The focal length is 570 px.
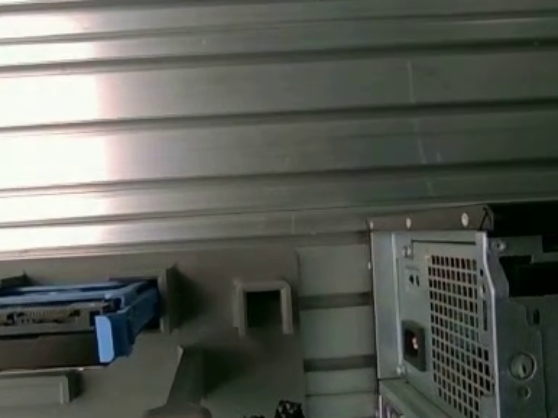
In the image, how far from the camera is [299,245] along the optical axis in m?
0.366

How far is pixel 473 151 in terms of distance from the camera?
0.379 metres

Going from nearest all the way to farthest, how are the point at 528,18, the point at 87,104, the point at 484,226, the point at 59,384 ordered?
the point at 484,226 < the point at 59,384 < the point at 87,104 < the point at 528,18

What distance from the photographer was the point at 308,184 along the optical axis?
36.8cm

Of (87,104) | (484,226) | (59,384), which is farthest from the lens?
(87,104)

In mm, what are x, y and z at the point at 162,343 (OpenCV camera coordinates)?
(-72, 83, 347)

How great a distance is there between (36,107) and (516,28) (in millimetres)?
314

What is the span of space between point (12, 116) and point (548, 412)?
32.8 cm

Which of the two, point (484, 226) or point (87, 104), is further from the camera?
point (87, 104)

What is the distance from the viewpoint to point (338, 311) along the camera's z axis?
0.366m

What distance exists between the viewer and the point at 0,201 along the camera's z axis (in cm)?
34.9

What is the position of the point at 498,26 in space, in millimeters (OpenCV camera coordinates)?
(142, -118, 384)

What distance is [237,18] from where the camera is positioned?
0.367 metres

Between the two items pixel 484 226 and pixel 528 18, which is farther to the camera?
pixel 528 18

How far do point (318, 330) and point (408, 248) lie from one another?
0.080 meters

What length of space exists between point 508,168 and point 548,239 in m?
0.185

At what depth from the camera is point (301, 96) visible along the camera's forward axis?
0.369m

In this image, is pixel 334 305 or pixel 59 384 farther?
pixel 334 305

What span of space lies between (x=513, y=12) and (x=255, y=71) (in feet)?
0.570

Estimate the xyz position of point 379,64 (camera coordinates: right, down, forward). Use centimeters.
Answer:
(6.4, -9.3, 37.5)

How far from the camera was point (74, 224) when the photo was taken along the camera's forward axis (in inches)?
13.88

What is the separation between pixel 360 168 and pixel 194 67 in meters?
0.124

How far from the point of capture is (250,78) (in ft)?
1.203
